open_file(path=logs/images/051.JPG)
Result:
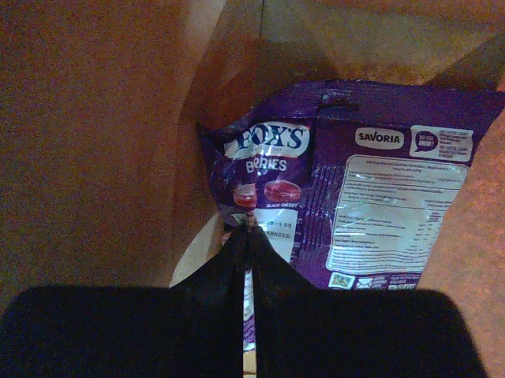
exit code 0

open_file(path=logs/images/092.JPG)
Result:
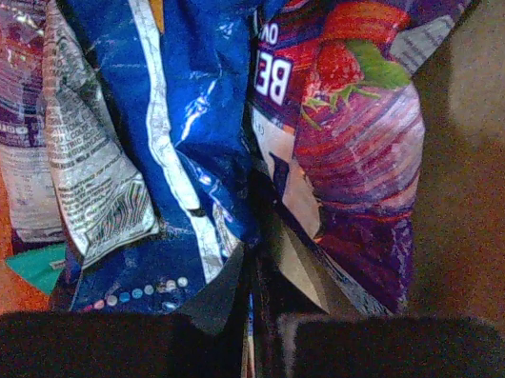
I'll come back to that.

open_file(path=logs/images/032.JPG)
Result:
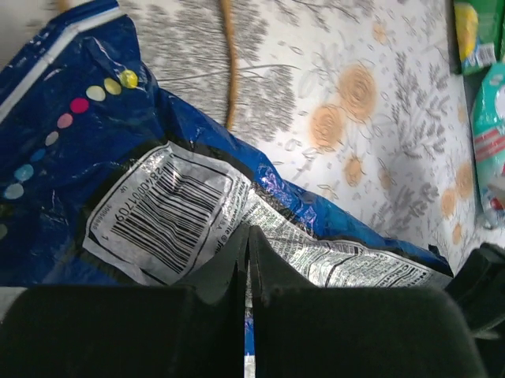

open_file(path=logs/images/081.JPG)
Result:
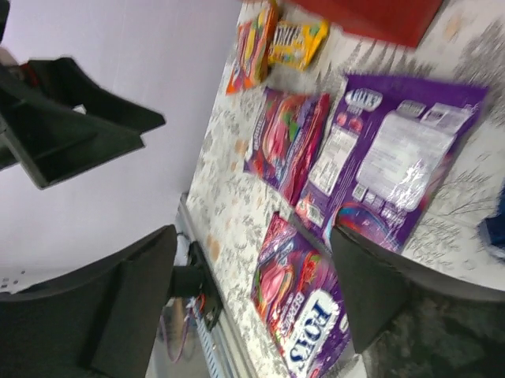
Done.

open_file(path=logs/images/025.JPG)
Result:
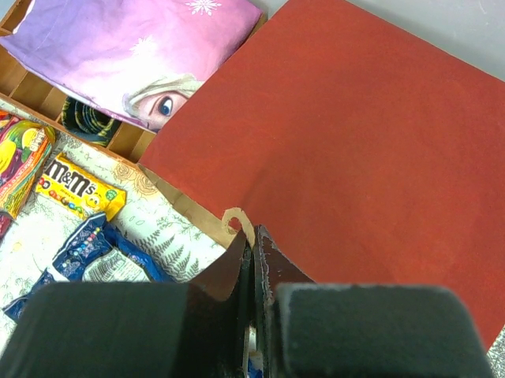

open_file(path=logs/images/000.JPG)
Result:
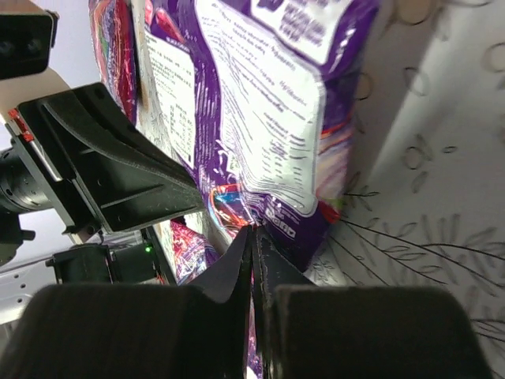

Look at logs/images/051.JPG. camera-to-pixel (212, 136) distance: 148 millimetres
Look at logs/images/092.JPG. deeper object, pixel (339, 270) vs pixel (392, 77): pixel (339, 270)
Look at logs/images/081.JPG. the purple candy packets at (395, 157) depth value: 239 millimetres
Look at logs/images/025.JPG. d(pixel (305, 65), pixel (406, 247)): 176 millimetres
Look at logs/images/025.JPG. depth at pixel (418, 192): 237 millimetres
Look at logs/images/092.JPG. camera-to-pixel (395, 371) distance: 30 millimetres
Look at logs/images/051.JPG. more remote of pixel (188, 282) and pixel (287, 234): pixel (287, 234)
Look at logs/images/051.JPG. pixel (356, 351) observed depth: 31 millimetres
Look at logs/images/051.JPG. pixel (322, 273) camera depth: 159 millimetres
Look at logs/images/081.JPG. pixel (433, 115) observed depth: 222 millimetres
